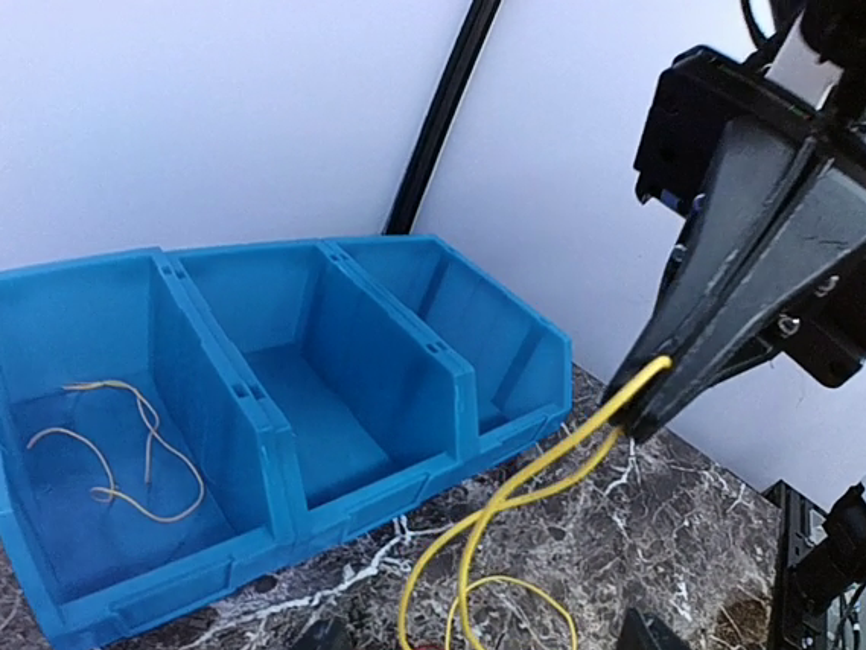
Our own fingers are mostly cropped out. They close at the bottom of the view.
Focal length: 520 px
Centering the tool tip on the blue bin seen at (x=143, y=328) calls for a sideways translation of eleven inches to the left.
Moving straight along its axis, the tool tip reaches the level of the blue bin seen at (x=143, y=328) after eleven inches.
